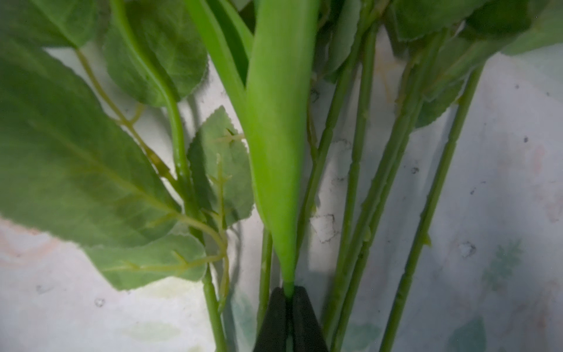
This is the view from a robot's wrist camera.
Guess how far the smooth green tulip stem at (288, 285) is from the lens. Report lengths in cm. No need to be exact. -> The camera is 8 cm from the smooth green tulip stem at (288, 285).
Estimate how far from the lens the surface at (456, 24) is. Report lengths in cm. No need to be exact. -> About 8 cm from the camera.
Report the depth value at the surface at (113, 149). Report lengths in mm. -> Its depth is about 63 mm.
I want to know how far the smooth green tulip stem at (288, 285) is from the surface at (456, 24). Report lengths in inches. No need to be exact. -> Close to 5 in.
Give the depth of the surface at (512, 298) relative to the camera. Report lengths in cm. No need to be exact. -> 13 cm or so.
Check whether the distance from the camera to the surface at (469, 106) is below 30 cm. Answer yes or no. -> yes
